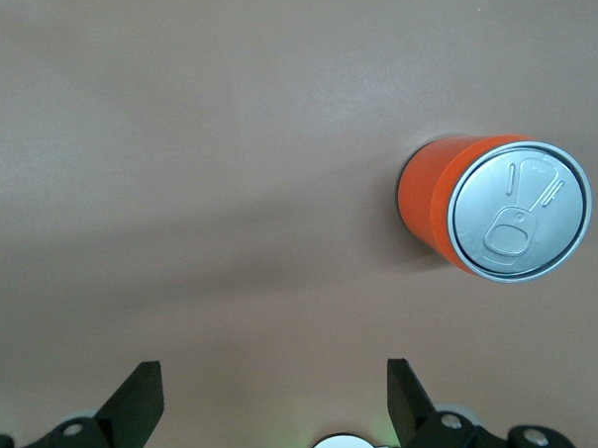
**what is distance of point column 236, row 185 to the camera**
About 63.2 cm from the camera.

**In this picture, how far from the camera is point column 119, row 446?**
Maybe 11.7 cm.

**What distance is point column 262, row 52 from the camera at?**
About 58.5 cm.

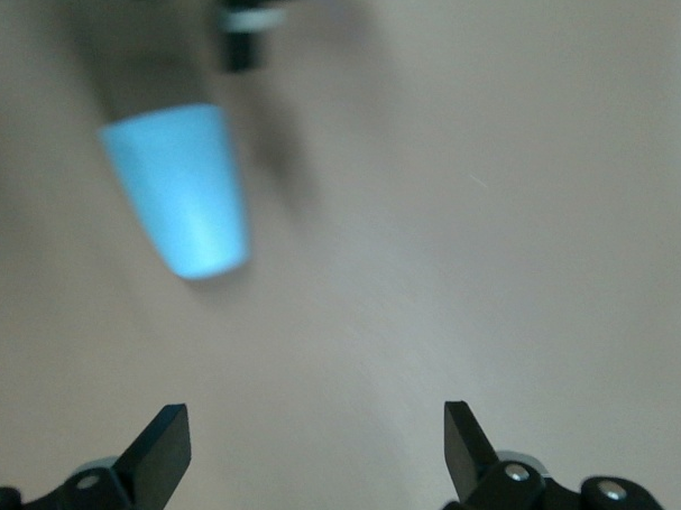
**what is distance of point column 539, row 203 to the camera**
About 35.6 cm from the camera.

**In this picture, how far from the camera is point column 313, row 270?**
Maybe 34.9 cm.

**What distance is point column 160, row 1 from the camera at?**
About 31.3 cm.

